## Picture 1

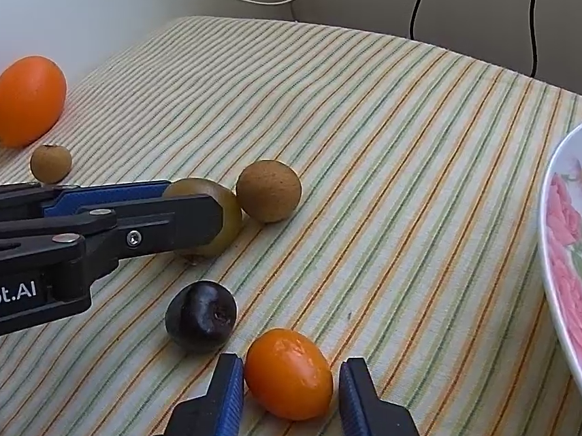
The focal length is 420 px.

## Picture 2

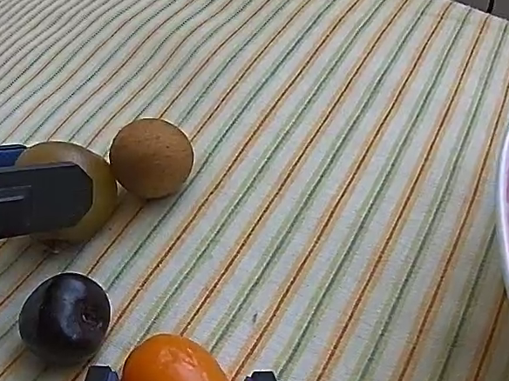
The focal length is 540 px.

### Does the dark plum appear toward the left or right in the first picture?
left

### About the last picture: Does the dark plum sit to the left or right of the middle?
left

